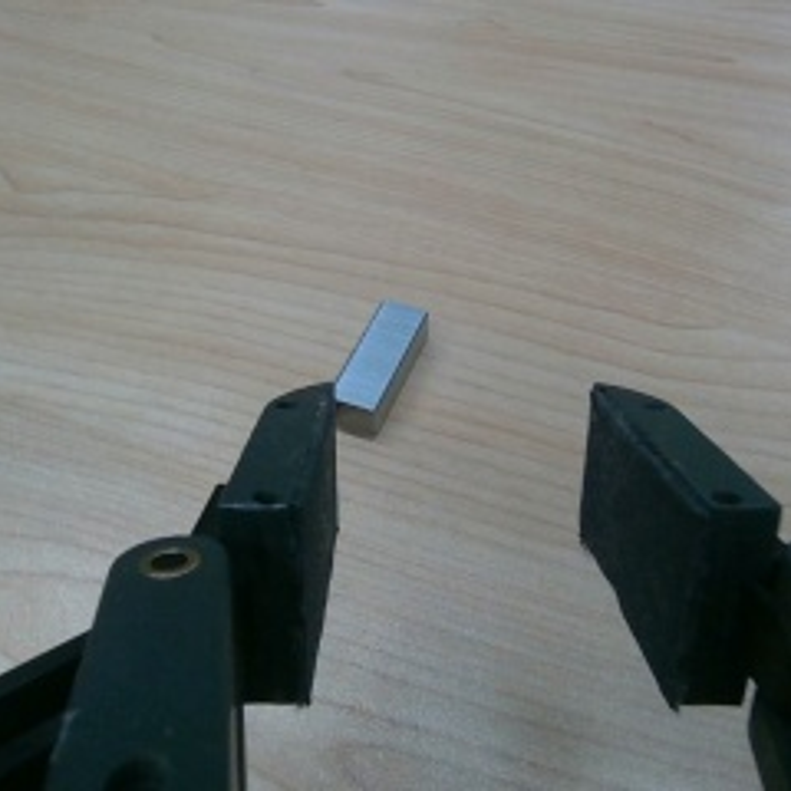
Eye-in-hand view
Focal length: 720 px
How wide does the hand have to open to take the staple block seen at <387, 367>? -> 1.5 cm
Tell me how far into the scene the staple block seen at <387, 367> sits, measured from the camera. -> 17.2 cm
